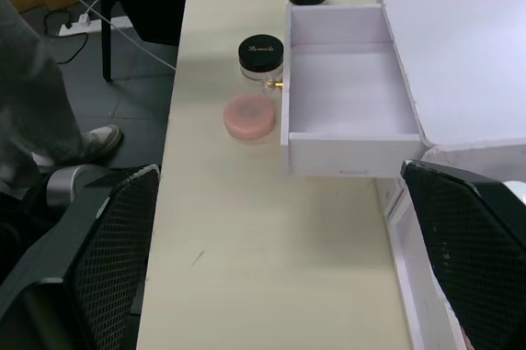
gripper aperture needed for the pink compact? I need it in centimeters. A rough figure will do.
5 centimetres
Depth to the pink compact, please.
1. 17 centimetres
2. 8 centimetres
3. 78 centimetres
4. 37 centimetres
4
